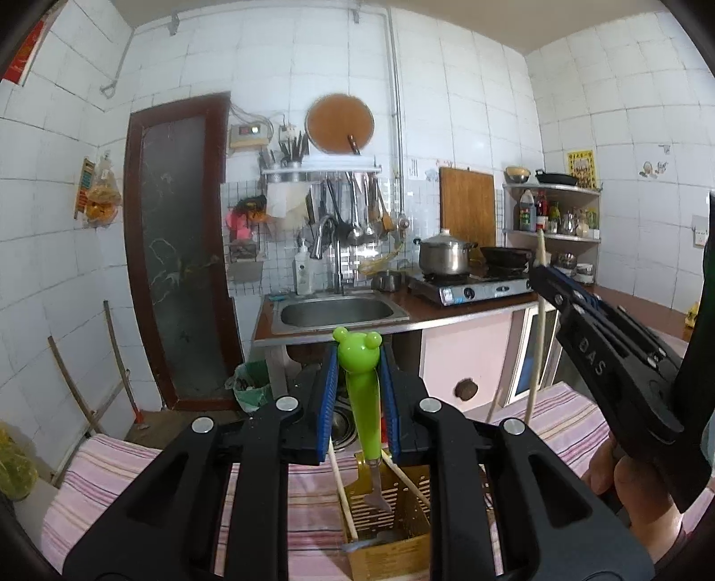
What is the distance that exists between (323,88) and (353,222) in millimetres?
790

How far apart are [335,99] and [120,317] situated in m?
1.759

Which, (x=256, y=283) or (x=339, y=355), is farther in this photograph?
(x=256, y=283)

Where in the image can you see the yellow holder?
[389, 527]

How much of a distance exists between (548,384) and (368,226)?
1.404 metres

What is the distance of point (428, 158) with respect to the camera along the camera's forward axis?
145.4 cm

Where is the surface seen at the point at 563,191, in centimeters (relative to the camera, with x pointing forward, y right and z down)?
(135.4, 134.0, -60.5)

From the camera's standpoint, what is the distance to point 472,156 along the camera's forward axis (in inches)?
59.89

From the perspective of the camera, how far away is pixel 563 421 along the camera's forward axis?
371mm

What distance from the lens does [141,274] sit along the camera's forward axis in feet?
3.932

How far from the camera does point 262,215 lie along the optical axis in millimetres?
1215

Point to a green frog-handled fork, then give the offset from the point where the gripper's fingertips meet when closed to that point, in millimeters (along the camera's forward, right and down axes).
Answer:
(364,402), offset (-17, 3, 17)

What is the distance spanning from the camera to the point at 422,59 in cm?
130.0

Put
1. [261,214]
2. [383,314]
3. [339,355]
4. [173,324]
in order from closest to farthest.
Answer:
[339,355], [383,314], [261,214], [173,324]

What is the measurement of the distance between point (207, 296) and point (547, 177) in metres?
2.162

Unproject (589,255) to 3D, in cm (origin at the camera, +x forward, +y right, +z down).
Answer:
(138.5, 158.9, -20.2)

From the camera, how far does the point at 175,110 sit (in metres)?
1.039

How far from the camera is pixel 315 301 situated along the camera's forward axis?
1.257 meters

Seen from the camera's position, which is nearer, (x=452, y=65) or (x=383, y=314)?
(x=383, y=314)
